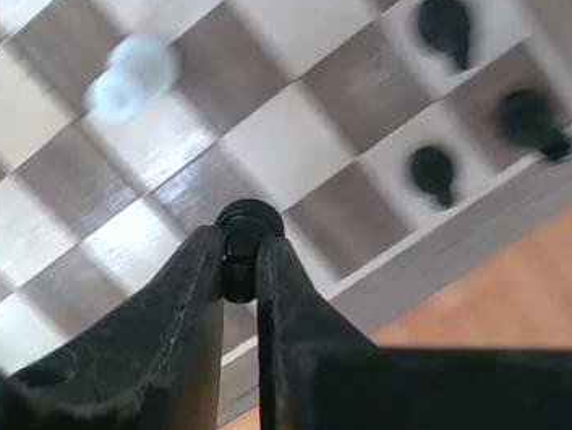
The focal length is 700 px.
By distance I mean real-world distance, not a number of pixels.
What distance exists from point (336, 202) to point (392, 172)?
2.0 cm

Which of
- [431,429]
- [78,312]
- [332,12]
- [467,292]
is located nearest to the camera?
[431,429]

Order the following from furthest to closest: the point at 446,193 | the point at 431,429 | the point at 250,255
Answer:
the point at 446,193 → the point at 250,255 → the point at 431,429

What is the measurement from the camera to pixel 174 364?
3.04 inches

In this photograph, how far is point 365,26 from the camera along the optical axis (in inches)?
7.67

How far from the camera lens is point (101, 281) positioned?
9.08 inches

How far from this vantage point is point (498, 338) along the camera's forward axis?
26.8cm

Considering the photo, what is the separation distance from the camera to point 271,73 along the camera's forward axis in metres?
0.201

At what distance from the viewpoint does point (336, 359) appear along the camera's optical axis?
0.035 meters

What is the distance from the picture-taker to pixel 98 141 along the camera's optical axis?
210 millimetres

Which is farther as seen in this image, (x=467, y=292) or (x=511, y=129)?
(x=467, y=292)

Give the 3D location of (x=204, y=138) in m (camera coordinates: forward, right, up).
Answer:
(0.209, -0.025, 0.023)

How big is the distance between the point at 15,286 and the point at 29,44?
83 mm

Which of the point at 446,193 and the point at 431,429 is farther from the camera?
the point at 446,193

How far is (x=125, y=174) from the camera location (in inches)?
8.43

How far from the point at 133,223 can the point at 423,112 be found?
3.79 inches

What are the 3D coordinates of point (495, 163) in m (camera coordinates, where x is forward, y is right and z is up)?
(0.212, 0.063, 0.016)

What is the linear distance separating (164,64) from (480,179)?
0.101m

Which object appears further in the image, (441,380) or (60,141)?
(60,141)

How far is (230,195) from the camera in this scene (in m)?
0.217

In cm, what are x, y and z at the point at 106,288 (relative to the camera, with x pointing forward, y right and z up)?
(23.2, -6.0, -2.4)

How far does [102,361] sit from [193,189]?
14.0 centimetres

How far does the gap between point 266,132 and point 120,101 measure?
55 mm
